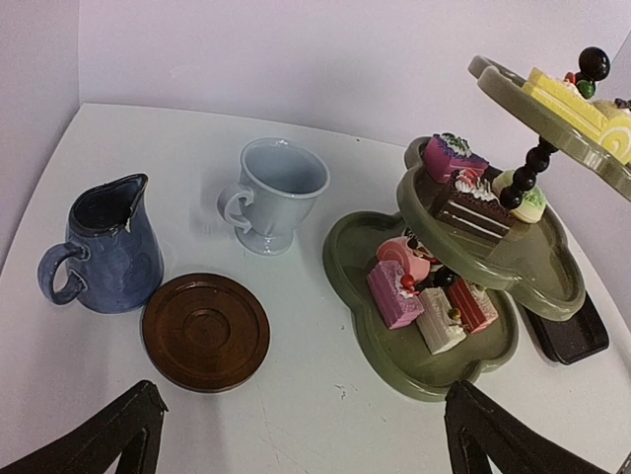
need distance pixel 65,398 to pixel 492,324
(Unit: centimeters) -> 47.2 centimeters
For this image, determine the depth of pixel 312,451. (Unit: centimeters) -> 23.0 centimeters
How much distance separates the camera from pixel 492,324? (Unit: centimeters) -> 38.3 centimeters
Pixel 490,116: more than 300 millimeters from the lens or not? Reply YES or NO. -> YES
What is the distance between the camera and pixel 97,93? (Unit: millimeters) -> 440 millimeters
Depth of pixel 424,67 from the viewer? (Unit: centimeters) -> 54.1 centimeters
